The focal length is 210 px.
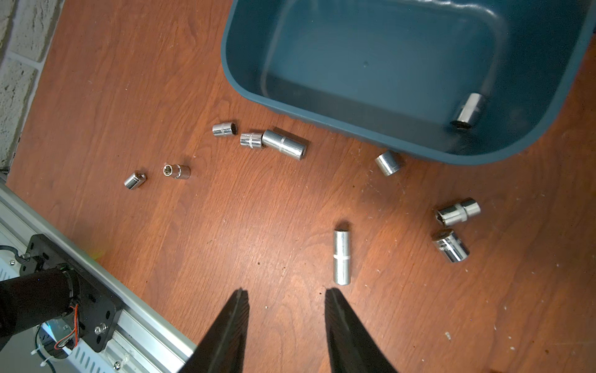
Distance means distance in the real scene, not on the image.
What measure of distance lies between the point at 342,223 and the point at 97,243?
1.143ft

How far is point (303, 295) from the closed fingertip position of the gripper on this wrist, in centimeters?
14.1

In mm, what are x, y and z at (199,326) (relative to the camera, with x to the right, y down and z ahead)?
(-111, 160, 253)

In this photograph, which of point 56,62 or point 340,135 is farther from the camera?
point 56,62

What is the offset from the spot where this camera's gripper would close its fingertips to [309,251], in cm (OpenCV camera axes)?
(1.9, 1.6, 12.8)

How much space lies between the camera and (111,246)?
297 millimetres

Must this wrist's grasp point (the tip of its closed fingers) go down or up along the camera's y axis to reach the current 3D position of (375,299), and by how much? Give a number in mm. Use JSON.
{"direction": "down", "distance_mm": 54}

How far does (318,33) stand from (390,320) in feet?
0.93

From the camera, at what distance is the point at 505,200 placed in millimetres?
181

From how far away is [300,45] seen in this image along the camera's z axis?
23.1 cm

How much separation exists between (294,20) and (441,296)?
30.2cm

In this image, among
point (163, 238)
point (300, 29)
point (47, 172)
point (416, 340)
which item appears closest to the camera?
point (416, 340)

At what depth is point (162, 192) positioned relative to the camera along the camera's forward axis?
0.28 m

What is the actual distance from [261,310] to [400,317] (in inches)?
5.59

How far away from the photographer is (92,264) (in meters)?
0.31

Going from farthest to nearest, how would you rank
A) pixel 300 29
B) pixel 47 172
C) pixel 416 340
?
1. pixel 47 172
2. pixel 300 29
3. pixel 416 340

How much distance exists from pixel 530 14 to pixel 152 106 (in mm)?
397

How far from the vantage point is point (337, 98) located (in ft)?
0.72

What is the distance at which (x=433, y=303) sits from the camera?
0.19m

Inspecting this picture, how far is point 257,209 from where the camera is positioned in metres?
0.24

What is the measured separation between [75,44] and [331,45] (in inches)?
16.61

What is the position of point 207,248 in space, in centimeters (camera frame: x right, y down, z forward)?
(-10.2, 7.3, 25.5)

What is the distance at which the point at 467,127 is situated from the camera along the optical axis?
0.595ft

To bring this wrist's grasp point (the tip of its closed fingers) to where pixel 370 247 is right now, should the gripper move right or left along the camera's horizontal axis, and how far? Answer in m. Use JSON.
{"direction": "right", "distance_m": 0.079}

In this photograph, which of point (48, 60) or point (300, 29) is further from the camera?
point (48, 60)

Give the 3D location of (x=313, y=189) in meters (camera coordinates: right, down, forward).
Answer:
(0.025, 0.004, 0.225)

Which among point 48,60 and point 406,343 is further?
point 48,60
